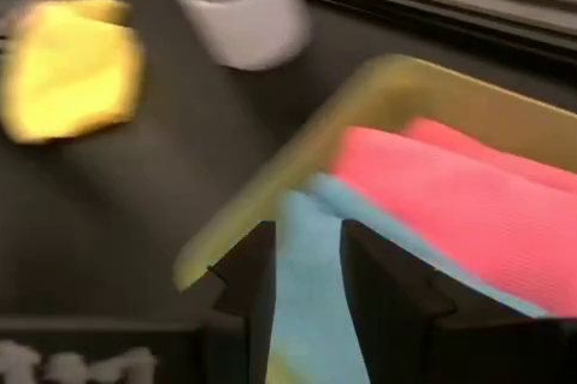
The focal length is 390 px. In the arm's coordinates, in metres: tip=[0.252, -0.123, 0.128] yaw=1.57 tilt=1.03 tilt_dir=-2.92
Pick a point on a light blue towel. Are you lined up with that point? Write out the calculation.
Light blue towel: at (313, 341)
Going straight down, the gripper lands at: (374, 343)
Gap right in the image ≈ -0.021 m
Gap up in the image ≈ -0.009 m
Image right, in the arm's axes = (cos(yaw), sin(yaw)) = (cos(1.57), sin(1.57)) = (0.001, 1.000)
Image up, in the arm's axes = (-sin(yaw), cos(yaw)) = (-1.000, 0.001)
Move = gap right × image right + gap up × image up = -0.021 × (0.001, 1.000) + (-0.009) × (-1.000, 0.001) = (0.009, -0.021) m
New position = tip + move = (0.252, -0.123) + (0.009, -0.021) = (0.261, -0.144) m
Length of the move = √(0.009² + (-0.021)²) = 0.023 m
Lined up (within 0.02 m)? 0.023 ≥ 0.02, so no
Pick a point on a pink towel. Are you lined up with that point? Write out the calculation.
Pink towel: at (530, 225)
Going straight down, the gripper lands at: (374, 343)
Gap right in the image ≈ 0.083 m
Gap up in the image ≈ 0.034 m
Image right, in the arm's axes = (cos(yaw), sin(yaw)) = (cos(1.57), sin(1.57)) = (0.001, 1.000)
Image up, in the arm's axes = (-sin(yaw), cos(yaw)) = (-1.000, 0.001)
Move = gap right × image right + gap up × image up = 0.083 × (0.001, 1.000) + 0.034 × (-1.000, 0.001) = (-0.034, 0.083) m
New position = tip + move = (0.252, -0.123) + (-0.034, 0.083) = (0.218, -0.040) m
Length of the move = √((-0.034)² + 0.083²) = 0.090 m
Lined up (within 0.02 m)? 0.090 ≥ 0.02, so no
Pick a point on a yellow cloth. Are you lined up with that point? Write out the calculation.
Yellow cloth: at (70, 70)
Going straight down, the gripper lands at: (374, 343)
Gap right in the image ≈ -0.300 m
Gap up in the image ≈ 0.315 m
Image right, in the arm's axes = (cos(yaw), sin(yaw)) = (cos(1.57), sin(1.57)) = (0.001, 1.000)
Image up, in the arm's axes = (-sin(yaw), cos(yaw)) = (-1.000, 0.001)
Move = gap right × image right + gap up × image up = -0.300 × (0.001, 1.000) + 0.315 × (-1.000, 0.001) = (-0.315, -0.300) m
New position = tip + move = (0.252, -0.123) + (-0.315, -0.300) = (-0.063, -0.423) m
Length of the move = √((-0.315)² + (-0.300)²) = 0.435 m
Lined up (within 0.02 m)? 0.435 ≥ 0.02, so no
